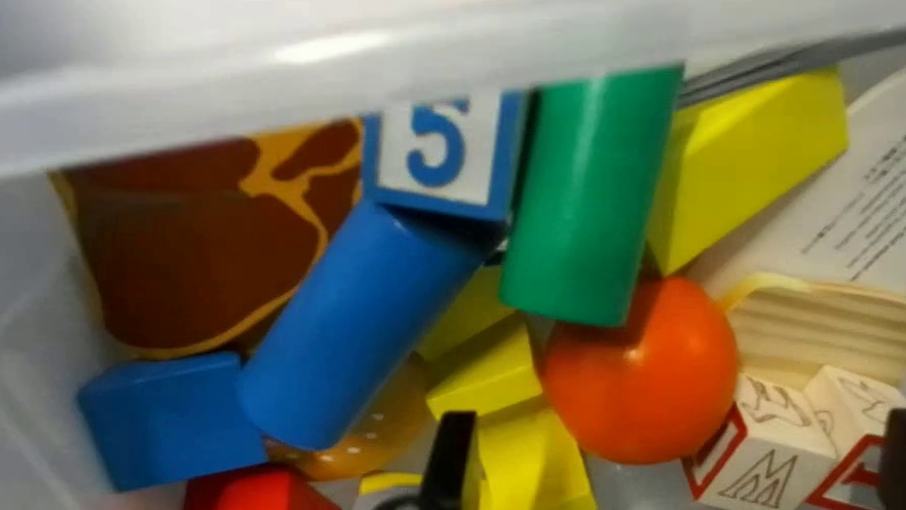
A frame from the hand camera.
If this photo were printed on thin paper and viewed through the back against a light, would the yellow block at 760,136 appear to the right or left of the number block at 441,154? Left.
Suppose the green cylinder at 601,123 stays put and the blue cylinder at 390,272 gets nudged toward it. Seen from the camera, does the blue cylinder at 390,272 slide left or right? Right.
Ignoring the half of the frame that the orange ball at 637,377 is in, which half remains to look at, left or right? Left.
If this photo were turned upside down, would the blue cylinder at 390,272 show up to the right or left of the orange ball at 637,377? Right.
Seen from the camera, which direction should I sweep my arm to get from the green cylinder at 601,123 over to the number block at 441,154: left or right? Left.
